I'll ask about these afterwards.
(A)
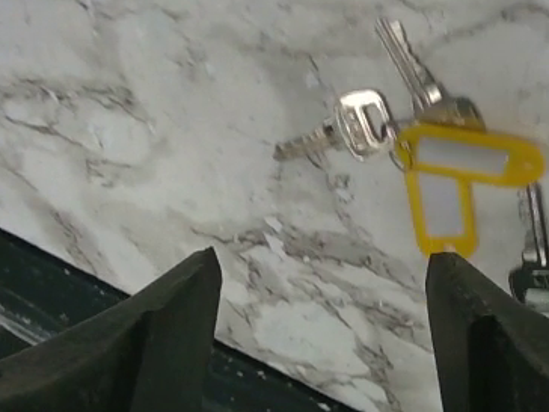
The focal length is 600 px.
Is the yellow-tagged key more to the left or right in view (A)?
right
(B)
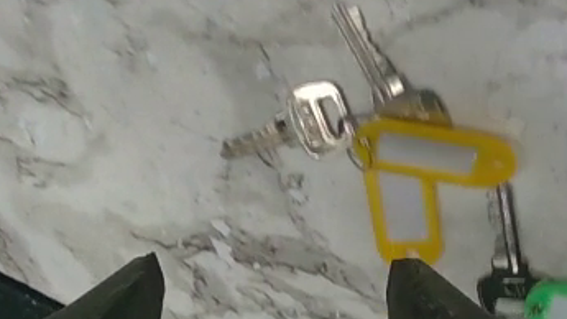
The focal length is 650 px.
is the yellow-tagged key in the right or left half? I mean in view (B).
right
